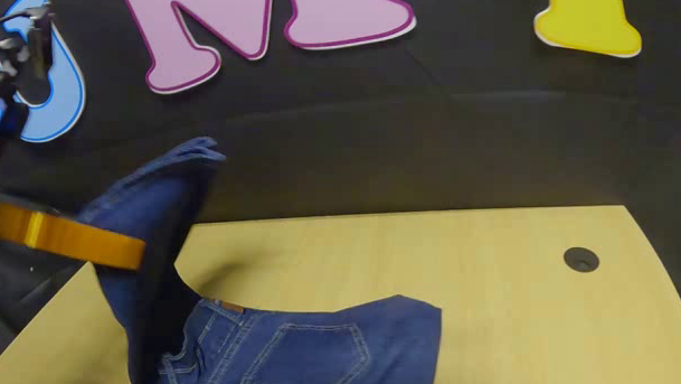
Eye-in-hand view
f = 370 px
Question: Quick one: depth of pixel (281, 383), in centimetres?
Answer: 29.9 centimetres.

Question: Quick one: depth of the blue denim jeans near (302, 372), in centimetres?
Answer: 30.8 centimetres.

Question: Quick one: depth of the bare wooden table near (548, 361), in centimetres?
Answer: 29.7 centimetres.

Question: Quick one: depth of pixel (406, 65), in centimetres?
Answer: 40.7 centimetres.

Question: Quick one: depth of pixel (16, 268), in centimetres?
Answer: 74.8 centimetres.

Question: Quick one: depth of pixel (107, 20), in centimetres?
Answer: 37.6 centimetres.

